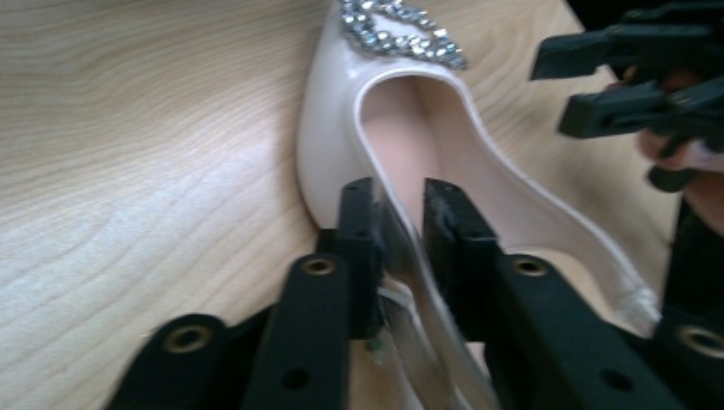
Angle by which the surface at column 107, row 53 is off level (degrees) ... 0 deg
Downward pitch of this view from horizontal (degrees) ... 52 deg
